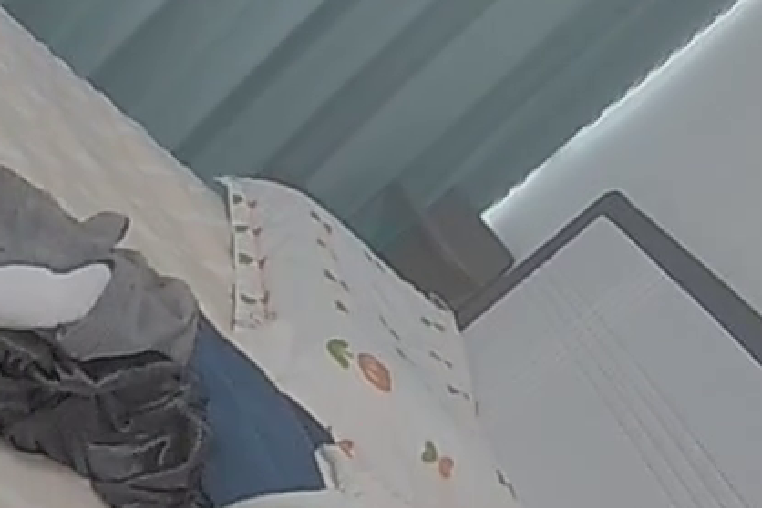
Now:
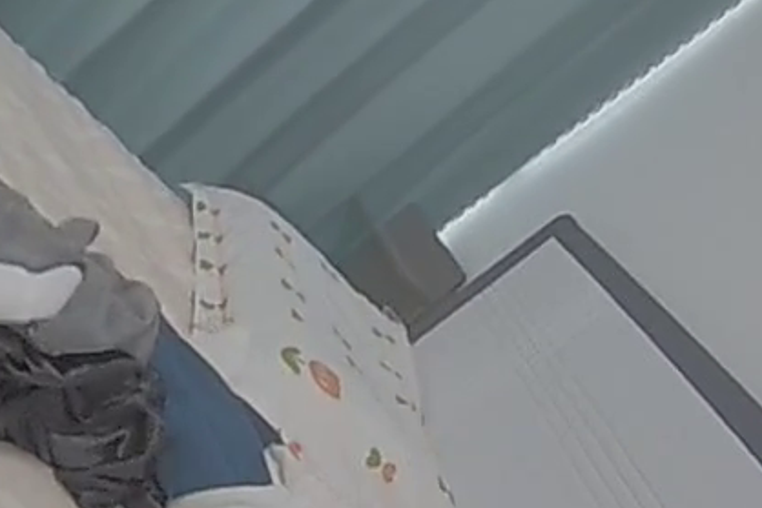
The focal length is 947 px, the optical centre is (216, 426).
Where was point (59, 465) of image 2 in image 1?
[96, 477]
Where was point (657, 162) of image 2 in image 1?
[706, 132]
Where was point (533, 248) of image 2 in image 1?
[583, 226]
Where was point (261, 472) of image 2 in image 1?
[312, 474]
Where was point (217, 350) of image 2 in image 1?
[260, 347]
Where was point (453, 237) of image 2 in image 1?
[498, 219]
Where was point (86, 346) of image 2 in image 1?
[119, 349]
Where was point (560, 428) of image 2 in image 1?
[620, 413]
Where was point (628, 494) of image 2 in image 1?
[694, 479]
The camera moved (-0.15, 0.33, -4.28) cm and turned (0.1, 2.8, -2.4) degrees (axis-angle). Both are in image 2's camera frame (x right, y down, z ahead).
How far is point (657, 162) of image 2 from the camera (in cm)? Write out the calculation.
Match in image 1: (706, 132)
Lens distortion: too large to triangulate
Estimated depth ≈ 146.0 cm
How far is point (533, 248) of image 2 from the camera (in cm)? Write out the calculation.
Match in image 1: (583, 226)
Lens distortion: too large to triangulate
Estimated depth ≈ 151.2 cm
